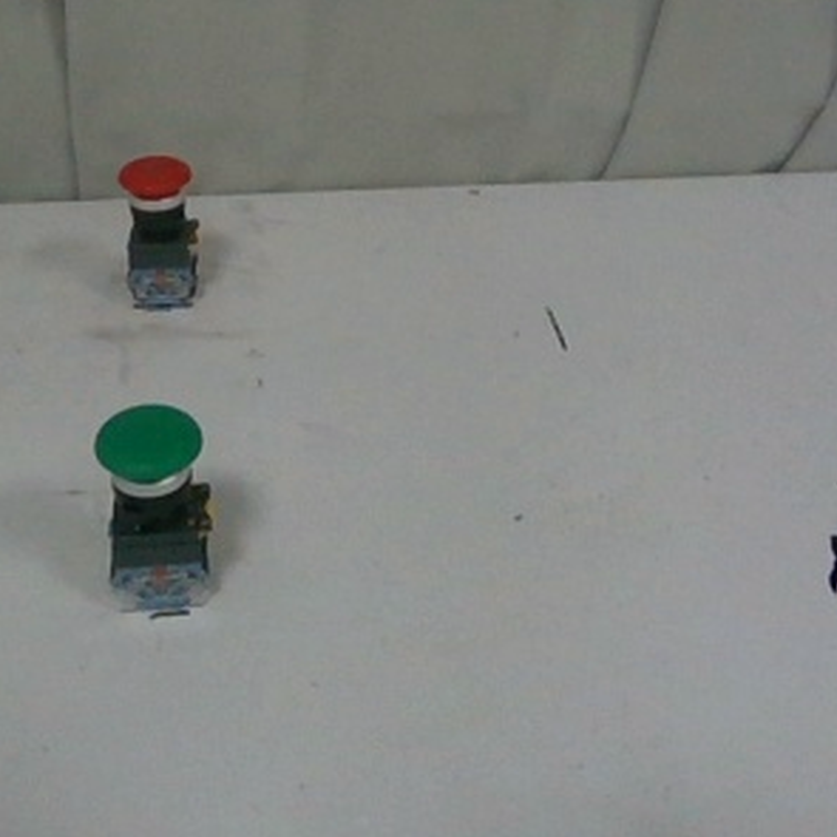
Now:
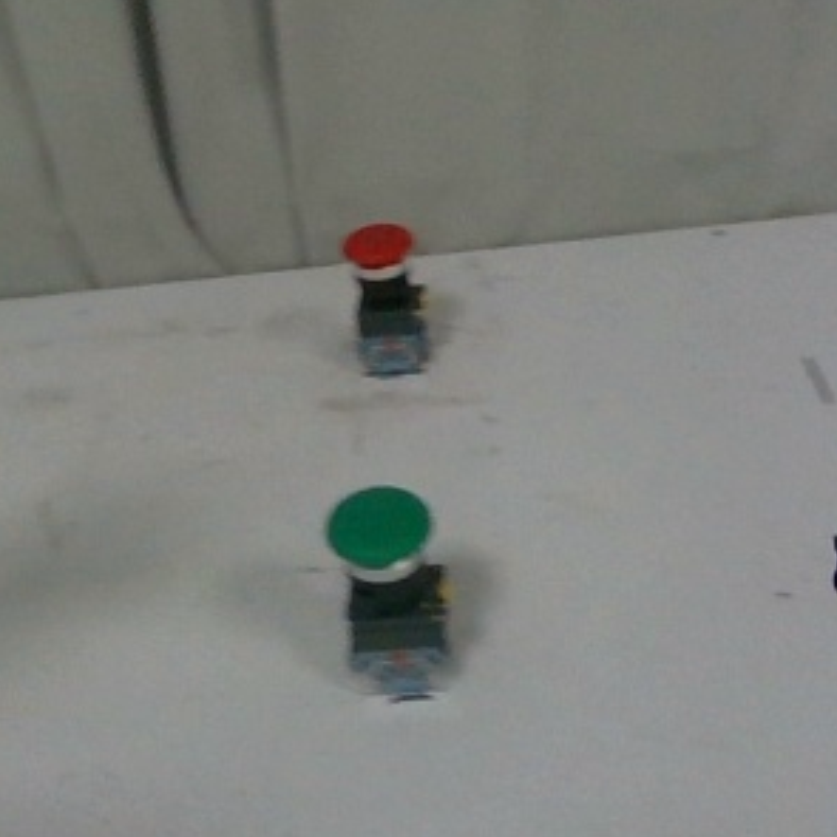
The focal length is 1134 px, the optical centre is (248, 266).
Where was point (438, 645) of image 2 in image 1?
[200, 561]
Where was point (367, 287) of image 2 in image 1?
[141, 219]
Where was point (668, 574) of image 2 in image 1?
[417, 499]
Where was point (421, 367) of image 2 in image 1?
[190, 301]
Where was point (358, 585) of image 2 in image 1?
[124, 501]
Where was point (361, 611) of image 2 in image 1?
[125, 526]
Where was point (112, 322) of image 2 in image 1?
out of view
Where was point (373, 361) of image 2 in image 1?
[142, 293]
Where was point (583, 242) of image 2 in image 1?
[349, 193]
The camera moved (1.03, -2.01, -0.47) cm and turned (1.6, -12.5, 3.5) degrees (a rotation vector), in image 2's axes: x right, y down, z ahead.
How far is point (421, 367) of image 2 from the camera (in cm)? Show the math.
Same point in image 1: (190, 301)
Lens distortion: small
Without the rotation = (190, 301) rotated by (-1.6, 12.5, -3.5) degrees = (442, 329)
Parallax in y = 329 − 367 = -38 px
Pixels from centre = 329 − 266 = 63 px
Depth = (focal length × move down − pixels from centre × move ahead) ÷ parallax = (1134 × (-2.01) − 63 × (-0.47)) ÷ (-38) = (-2279.34 − (-29.61)) ÷ (-38) = -2249.73 ÷ (-38) = 59.2 cm
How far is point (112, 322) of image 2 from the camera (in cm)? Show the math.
Same point in image 1: out of view, so can't triangulate
Depth ≈ 71.3 cm
